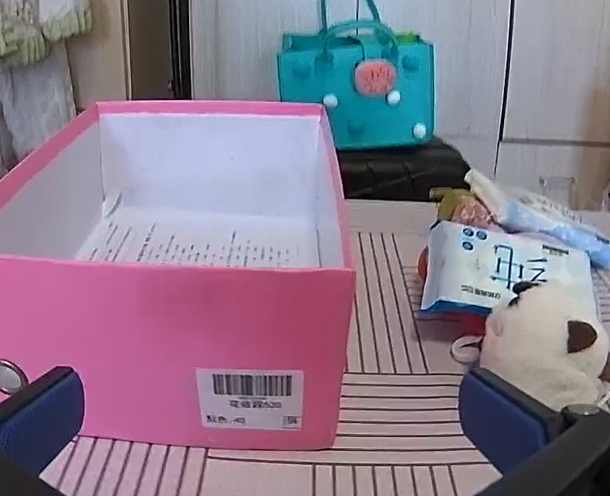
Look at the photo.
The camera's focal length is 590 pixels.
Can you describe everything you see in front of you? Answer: An open pink box with a white interior and a barcode label sits on the left, with a sheet of printed paper inside it. On the right is a small pile with a white and blue packet and a cream plush toy with dark ears. Behind them, a teal bag with pompoms rests on something black, in front of pale panels.
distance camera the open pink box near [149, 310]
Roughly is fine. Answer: 25cm
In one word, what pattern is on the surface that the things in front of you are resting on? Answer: Stripes
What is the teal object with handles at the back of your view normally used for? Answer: It is a bag used for carrying things.
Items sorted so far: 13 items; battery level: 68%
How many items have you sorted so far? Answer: 13 items
